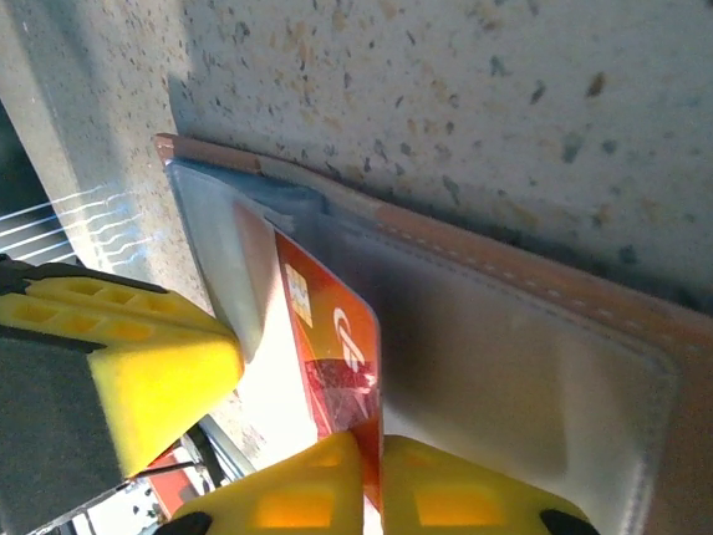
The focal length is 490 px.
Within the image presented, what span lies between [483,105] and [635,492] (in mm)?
54

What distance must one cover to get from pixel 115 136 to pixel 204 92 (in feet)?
0.358

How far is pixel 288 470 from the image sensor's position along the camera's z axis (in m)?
0.074

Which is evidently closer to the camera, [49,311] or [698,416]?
[698,416]

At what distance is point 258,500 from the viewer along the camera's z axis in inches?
2.64

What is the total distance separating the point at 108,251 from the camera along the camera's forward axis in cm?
36.2

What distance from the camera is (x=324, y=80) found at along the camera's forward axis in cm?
8.3

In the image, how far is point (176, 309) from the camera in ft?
0.488

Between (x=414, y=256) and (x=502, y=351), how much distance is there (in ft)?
0.065

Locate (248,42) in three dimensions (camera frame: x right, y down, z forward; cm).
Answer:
(-2.1, -4.4, 9.6)

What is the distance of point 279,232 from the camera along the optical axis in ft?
0.310

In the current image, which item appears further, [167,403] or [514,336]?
[167,403]

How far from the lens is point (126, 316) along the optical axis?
0.440 feet

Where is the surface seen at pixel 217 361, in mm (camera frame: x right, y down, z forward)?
(-38, 26, 135)

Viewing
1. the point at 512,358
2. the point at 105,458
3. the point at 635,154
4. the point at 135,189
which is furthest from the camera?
the point at 135,189

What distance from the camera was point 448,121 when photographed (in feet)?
0.215

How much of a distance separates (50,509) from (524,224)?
132 mm

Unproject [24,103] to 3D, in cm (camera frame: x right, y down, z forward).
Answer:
(-26.2, -12.9, 38.9)

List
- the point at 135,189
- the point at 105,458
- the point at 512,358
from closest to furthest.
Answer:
the point at 512,358
the point at 105,458
the point at 135,189

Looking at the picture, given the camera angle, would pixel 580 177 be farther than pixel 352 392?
No

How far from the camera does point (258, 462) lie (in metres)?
0.264

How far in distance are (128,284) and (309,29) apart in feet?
0.367
